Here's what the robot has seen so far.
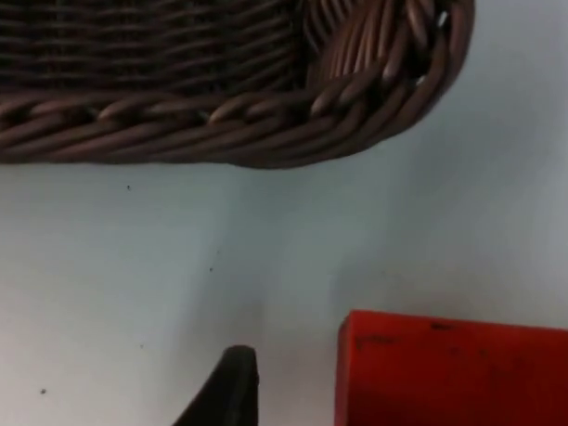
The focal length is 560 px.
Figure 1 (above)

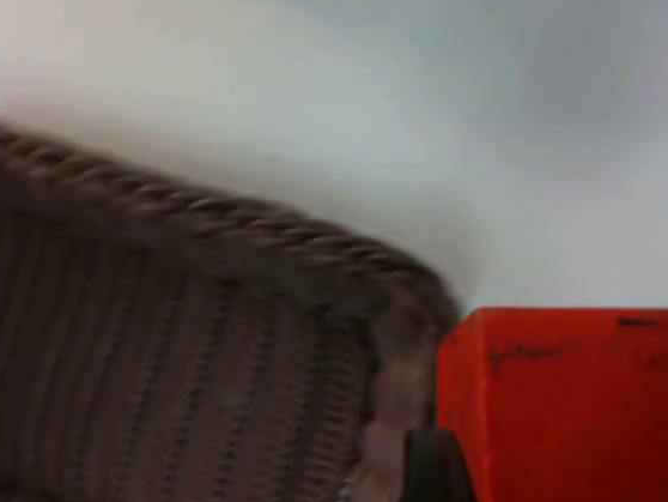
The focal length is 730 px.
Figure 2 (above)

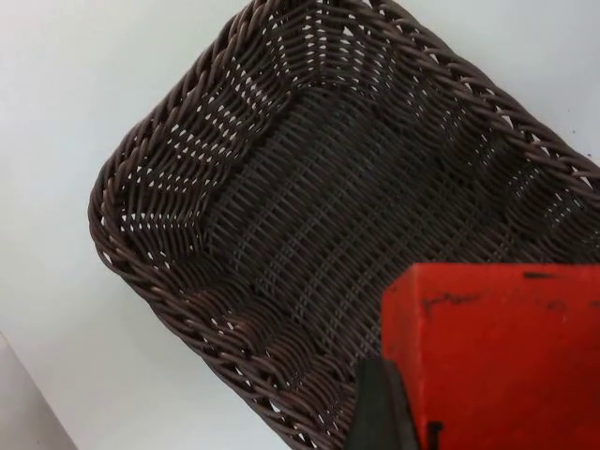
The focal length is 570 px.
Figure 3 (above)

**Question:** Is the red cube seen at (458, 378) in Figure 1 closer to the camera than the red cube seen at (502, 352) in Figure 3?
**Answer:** No.

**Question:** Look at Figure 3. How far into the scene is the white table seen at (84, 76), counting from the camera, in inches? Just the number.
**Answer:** 14.6

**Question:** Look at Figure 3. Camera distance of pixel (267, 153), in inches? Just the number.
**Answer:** 13.3

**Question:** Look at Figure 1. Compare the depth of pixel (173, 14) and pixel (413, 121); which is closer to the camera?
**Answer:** pixel (413, 121)

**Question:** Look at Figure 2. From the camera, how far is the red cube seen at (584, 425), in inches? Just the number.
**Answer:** 3.5

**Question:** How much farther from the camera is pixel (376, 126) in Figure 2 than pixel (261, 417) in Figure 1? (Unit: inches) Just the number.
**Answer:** 7.1

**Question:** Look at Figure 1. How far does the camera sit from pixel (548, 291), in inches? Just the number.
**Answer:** 6.7

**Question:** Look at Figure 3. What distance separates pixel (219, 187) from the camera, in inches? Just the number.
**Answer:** 13.4

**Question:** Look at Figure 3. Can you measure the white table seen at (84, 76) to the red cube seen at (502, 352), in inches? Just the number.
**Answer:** 13.7

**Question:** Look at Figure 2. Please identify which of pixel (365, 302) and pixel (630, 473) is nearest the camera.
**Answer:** pixel (630, 473)

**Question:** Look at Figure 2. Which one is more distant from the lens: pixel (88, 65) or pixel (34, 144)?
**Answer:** pixel (88, 65)

